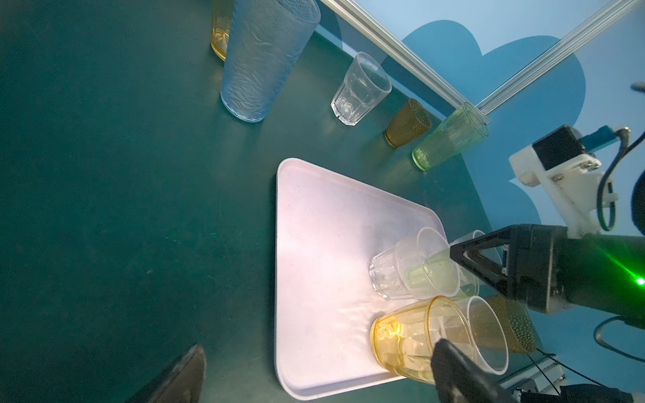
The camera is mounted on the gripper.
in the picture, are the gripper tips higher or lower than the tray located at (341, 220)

lower

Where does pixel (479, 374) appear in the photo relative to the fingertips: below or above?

below

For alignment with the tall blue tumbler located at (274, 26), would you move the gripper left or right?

left

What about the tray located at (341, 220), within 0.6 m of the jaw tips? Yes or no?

yes

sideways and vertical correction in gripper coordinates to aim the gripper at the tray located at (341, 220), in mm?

right by 38 mm and down by 62 mm

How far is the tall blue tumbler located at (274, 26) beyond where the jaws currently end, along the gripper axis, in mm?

198 mm

